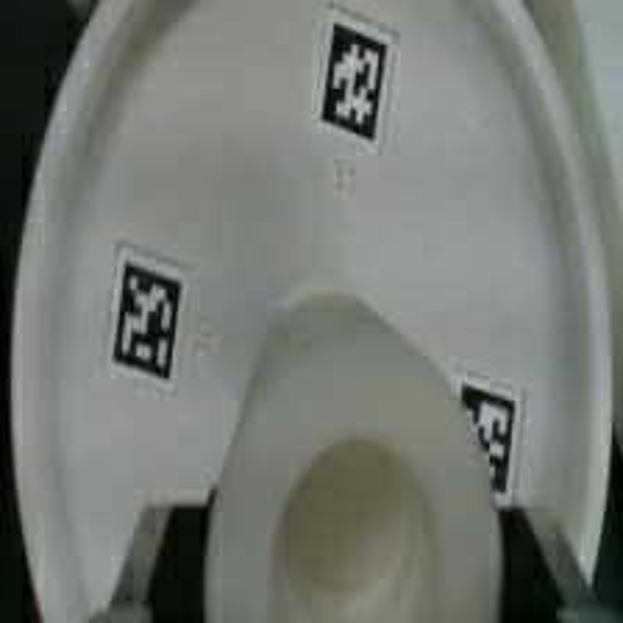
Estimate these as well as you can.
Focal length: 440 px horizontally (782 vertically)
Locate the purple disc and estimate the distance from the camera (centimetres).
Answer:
I don't see the purple disc anywhere in the frame.
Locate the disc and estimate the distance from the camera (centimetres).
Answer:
(223, 196), 15.6 centimeters
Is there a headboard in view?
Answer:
no
